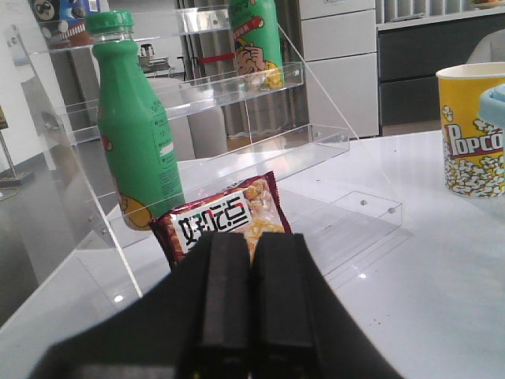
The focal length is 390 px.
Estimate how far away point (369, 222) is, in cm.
54.6
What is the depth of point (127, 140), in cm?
35.9
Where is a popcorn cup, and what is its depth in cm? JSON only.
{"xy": [474, 165], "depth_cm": 54.7}
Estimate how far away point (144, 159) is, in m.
0.368
